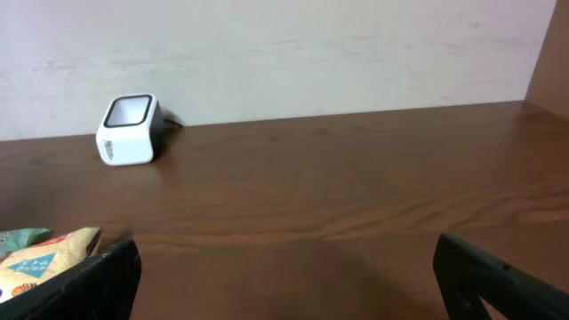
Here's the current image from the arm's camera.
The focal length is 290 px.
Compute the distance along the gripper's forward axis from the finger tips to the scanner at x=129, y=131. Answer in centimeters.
I'd say 35.8 cm.
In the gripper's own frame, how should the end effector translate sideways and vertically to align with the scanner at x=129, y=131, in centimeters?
It's 24.4 cm left and 7.7 cm down.
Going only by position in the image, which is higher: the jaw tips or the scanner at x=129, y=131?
The scanner at x=129, y=131 is higher in the image.
